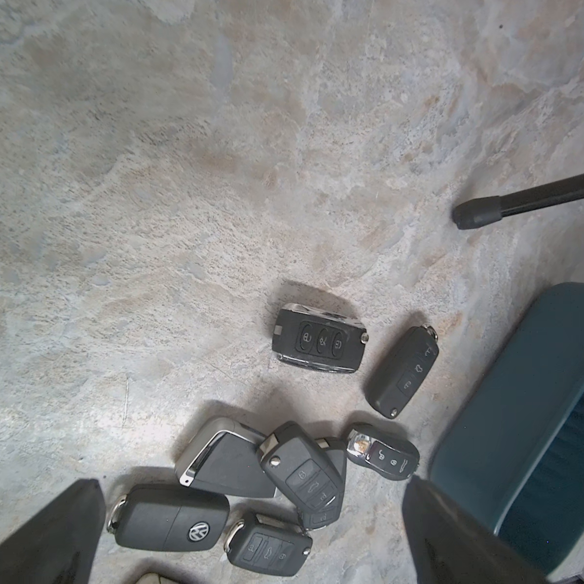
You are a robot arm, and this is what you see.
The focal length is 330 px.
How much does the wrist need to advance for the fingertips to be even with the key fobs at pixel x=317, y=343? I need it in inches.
4
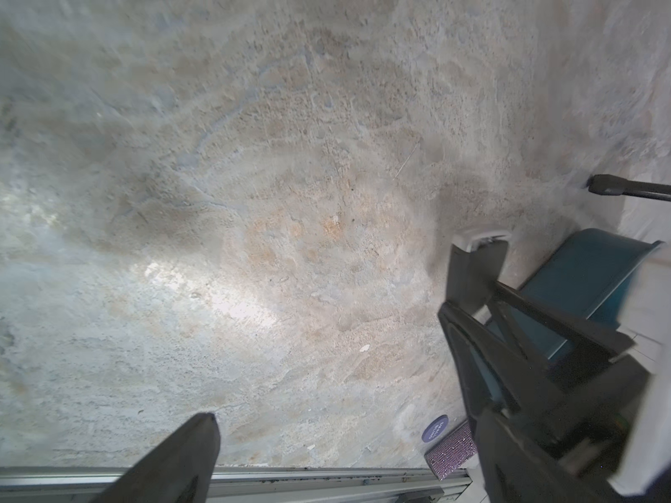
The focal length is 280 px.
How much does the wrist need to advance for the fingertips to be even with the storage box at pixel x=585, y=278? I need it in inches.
7
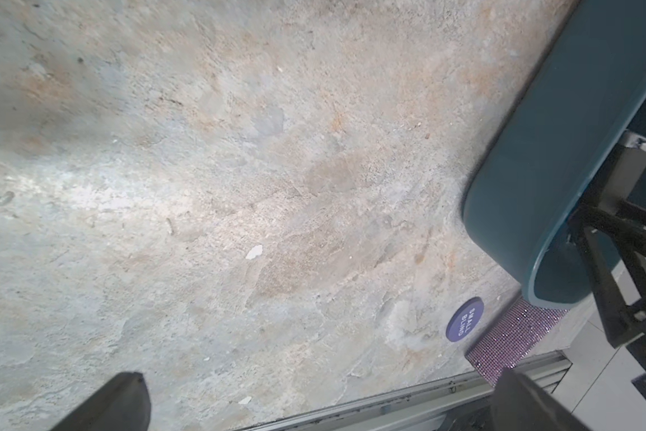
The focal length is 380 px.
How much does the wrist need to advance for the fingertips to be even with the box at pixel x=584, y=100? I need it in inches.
6
